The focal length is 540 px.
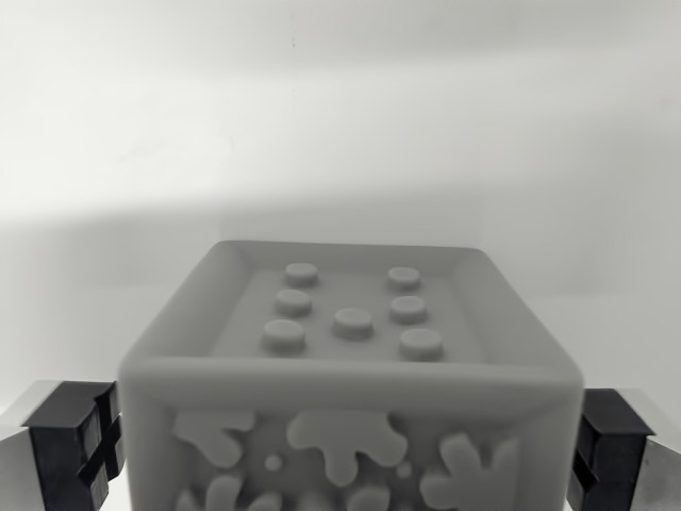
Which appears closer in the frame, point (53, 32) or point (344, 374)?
point (344, 374)

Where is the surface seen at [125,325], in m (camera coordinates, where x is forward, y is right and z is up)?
(0.118, -0.049, -0.015)

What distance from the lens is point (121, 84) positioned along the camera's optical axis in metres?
0.103

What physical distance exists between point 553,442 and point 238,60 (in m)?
0.083

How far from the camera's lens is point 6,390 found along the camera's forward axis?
4.83 inches

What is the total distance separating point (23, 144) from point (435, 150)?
0.266 ft

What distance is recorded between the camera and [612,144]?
10.5cm

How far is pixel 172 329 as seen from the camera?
0.075 m

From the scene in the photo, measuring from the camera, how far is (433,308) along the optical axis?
0.090 metres

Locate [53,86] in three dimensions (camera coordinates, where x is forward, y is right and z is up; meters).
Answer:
(0.104, -0.056, 0.033)

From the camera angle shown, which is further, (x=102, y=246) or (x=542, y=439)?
(x=102, y=246)

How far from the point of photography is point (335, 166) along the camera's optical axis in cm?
10.7

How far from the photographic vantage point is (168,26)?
10.0 cm

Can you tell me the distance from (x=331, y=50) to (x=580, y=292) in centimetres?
7.1

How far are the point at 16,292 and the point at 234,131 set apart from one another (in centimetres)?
5.9

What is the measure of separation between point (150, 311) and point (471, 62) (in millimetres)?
83

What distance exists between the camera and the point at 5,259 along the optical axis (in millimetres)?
114

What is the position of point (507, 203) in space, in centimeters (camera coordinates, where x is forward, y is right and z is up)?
(10.9, 3.2, 1.1)

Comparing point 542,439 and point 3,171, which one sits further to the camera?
point 3,171

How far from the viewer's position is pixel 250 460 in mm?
69

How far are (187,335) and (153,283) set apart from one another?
0.149 feet
